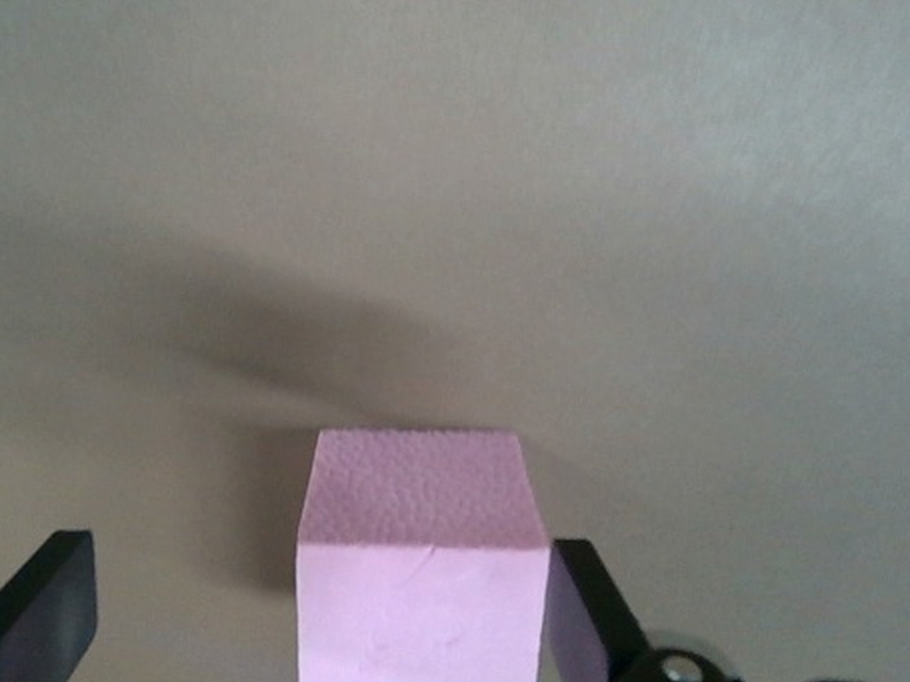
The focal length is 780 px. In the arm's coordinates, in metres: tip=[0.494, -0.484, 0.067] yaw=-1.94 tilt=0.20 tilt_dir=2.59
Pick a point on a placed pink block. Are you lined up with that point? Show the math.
Placed pink block: pixel (421, 565)
Where the gripper would land: (333, 514)
Gap right in the image ≈ 0.022 m
Gap up in the image ≈ -0.007 m
Image right, in the arm's axes = (cos(yaw), sin(yaw)) = (cos(-1.94), sin(-1.94)) = (-0.361, -0.933)
Image up, in the arm's axes = (-sin(yaw), cos(yaw)) = (0.933, -0.361)
Move = gap right · image right + gap up · image up = 0.022 · (-0.361, -0.933) + (-0.007) · (0.933, -0.361) = (-0.014, -0.018) m
Target = tip + move = (0.494, -0.484) + (-0.014, -0.018) = (0.480, -0.502) m
Distance to move = √((-0.014)² + (-0.018)²) = 0.023 m
Lined up (within 0.02 m)? 0.023 ≥ 0.02, so no
